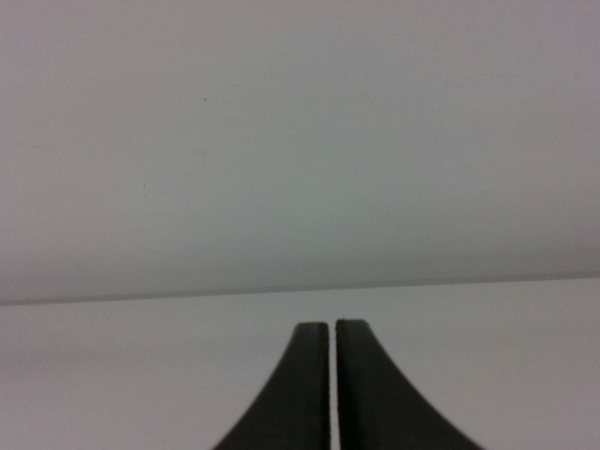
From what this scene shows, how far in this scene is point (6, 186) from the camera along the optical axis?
2.081ft

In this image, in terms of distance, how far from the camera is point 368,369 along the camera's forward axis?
3.68 inches

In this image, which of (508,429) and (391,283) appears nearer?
(508,429)

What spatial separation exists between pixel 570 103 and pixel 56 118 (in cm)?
54.1

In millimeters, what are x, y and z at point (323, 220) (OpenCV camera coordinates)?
(27, -5, 646)

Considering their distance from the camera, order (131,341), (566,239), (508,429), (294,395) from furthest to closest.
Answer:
(566,239)
(131,341)
(508,429)
(294,395)

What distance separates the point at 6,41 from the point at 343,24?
339mm

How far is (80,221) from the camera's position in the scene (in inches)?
25.56

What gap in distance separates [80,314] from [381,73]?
1.301 feet

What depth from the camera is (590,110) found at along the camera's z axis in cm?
59.4

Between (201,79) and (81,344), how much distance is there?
288mm

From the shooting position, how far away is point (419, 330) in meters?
0.518

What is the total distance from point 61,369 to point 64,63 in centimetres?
30.6

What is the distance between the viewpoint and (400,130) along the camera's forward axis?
60.6 centimetres

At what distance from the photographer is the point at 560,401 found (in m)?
0.417

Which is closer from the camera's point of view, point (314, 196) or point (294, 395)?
point (294, 395)

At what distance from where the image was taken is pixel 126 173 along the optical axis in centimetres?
62.7

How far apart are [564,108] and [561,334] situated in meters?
0.243

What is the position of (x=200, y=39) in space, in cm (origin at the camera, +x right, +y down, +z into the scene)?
(-10.0, -18.7, 57.4)

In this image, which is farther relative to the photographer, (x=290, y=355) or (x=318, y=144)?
(x=318, y=144)

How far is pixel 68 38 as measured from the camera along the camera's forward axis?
57.5cm

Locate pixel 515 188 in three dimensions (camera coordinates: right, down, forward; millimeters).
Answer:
(240, -41, 628)

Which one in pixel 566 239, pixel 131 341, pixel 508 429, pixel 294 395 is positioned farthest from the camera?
pixel 566 239
